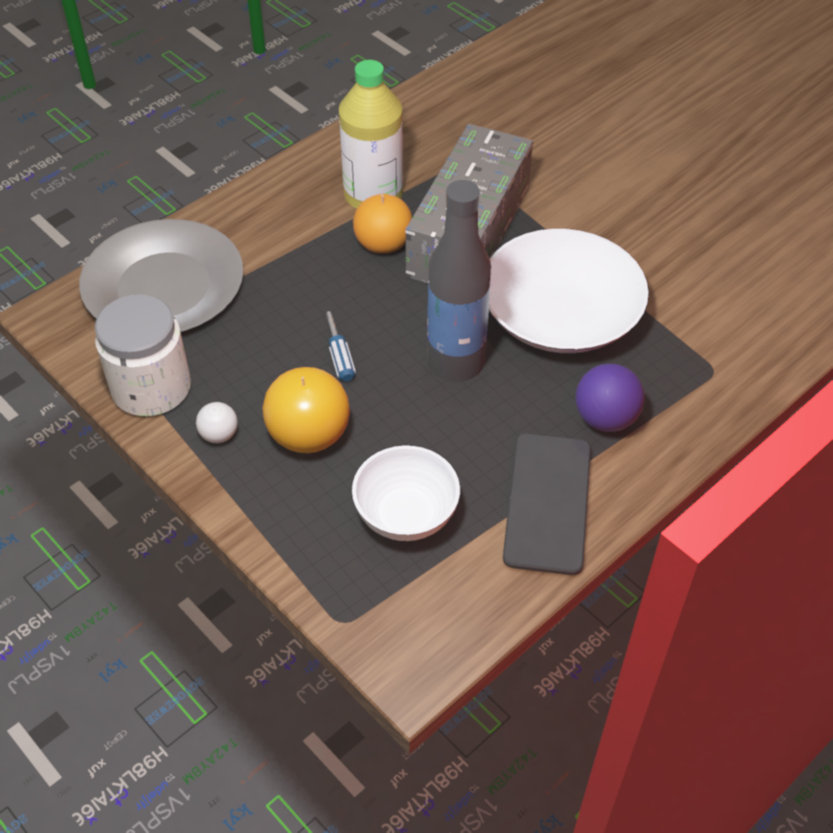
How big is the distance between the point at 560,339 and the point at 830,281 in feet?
1.042

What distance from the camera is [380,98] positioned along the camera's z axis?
131.0cm

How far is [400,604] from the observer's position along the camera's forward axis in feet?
3.589

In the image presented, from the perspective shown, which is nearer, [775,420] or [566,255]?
[775,420]

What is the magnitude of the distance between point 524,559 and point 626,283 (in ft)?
1.170

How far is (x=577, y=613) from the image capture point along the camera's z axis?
1.850m

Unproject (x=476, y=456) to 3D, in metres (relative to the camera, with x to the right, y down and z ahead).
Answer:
(0.058, 0.039, 1.195)

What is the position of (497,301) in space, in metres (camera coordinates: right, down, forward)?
(0.086, -0.122, 1.295)

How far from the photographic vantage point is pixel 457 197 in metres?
1.085

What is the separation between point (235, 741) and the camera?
1724 mm

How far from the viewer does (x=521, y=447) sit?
46.90 inches

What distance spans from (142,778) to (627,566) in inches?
31.01

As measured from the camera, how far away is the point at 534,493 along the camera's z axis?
1.158m

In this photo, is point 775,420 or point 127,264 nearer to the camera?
point 775,420

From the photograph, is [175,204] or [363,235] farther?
[175,204]

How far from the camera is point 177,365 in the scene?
1193 mm

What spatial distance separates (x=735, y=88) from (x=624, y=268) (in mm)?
400
